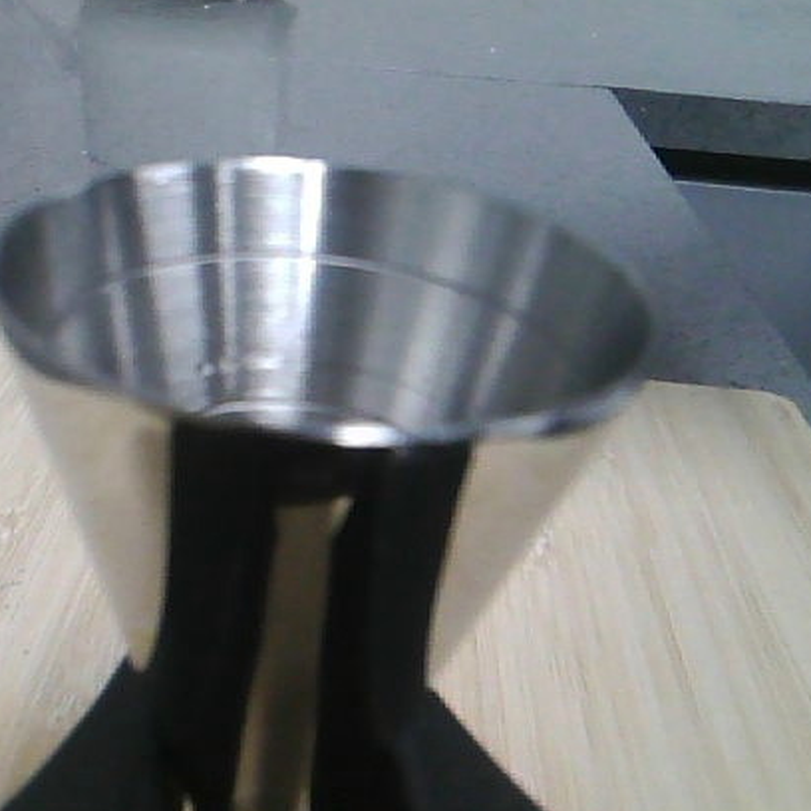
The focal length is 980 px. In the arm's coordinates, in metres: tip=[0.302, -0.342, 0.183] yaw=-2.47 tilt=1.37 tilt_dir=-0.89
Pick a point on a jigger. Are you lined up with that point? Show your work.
Jigger: pixel (289, 358)
Going straight down, the gripper lands at: (266, 691)
Gap right in the picture ~ 0.002 m
Gap up in the picture ~ 0.002 m
Picture right, in the arm's axes = (cos(yaw), sin(yaw)) = (cos(-2.47), sin(-2.47)) = (-0.783, -0.622)
Picture up, in the arm's axes = (-sin(yaw), cos(yaw)) = (0.622, -0.783)
Move = gap right * picture right + gap up * picture up = 0.002 * (-0.783, -0.622) + 0.002 * (0.622, -0.783) = (0.000, -0.003) m
Goal = tip + move = (0.302, -0.342) + (0.000, -0.003) = (0.302, -0.345) m
Distance to move = sqrt(0.000**2 + (-0.003)**2) = 0.003 m
Lined up (within 0.02 m)? 0.003 < 0.02, so yes
